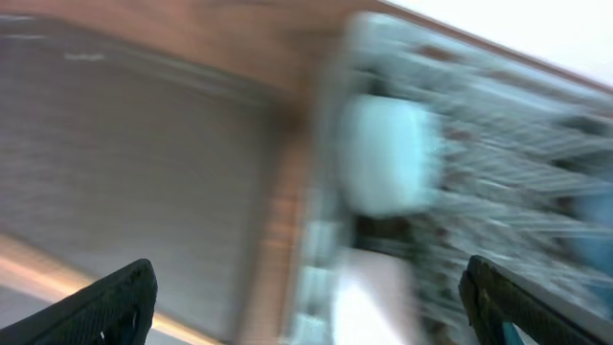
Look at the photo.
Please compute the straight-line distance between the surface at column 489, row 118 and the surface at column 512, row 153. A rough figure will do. 6cm
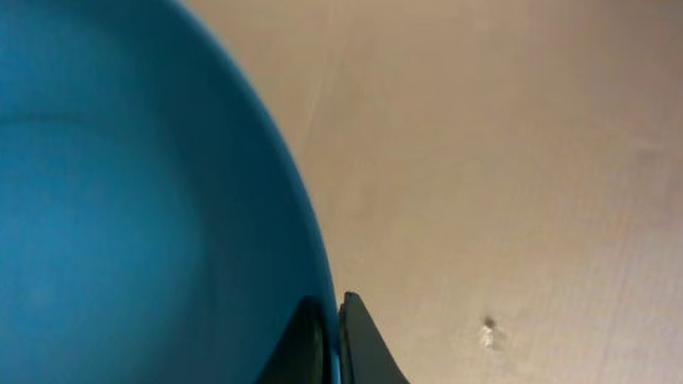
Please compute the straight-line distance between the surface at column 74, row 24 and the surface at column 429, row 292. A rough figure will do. 30cm
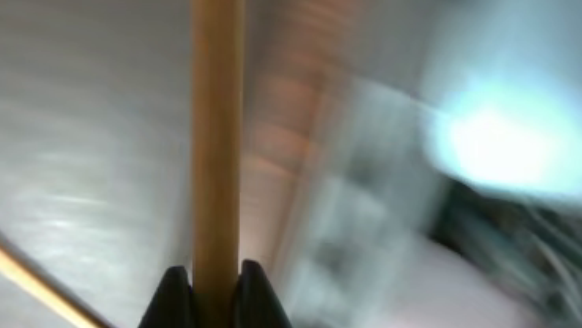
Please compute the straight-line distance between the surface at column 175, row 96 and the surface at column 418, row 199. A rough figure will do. 13cm
